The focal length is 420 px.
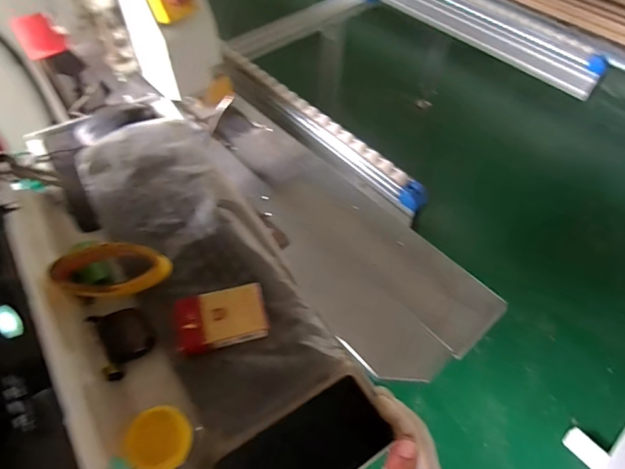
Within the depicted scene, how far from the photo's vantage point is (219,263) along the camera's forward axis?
50.5 centimetres

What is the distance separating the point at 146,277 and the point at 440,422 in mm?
1275

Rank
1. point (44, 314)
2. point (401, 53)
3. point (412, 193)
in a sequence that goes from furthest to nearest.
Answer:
point (401, 53)
point (412, 193)
point (44, 314)

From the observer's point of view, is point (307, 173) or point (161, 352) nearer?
point (161, 352)

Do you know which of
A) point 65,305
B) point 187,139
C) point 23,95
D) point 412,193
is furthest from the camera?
point 23,95

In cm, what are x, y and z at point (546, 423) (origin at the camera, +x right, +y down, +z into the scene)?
(75.9, 61.2, 137.0)

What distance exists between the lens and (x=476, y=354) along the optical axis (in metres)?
1.514

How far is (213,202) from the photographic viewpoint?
54.9 cm

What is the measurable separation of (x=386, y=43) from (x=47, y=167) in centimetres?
180.1

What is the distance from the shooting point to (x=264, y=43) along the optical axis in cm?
142.7

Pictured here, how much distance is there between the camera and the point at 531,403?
1407 millimetres

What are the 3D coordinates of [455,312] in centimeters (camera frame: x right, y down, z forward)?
(21.7, 11.8, 64.3)

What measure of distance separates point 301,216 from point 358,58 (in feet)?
5.172

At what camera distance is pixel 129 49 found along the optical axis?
89.1cm

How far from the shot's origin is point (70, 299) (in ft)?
1.551

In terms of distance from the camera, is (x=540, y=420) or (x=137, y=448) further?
(x=540, y=420)

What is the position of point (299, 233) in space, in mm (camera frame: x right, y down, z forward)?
(-22, -2, 750)

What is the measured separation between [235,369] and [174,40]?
24.53 inches

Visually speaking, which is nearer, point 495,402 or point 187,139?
point 187,139

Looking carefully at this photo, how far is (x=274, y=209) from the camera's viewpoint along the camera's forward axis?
2.520 ft

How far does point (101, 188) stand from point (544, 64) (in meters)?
1.322

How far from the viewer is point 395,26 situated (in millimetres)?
1990

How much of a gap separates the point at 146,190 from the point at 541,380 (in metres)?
1.443
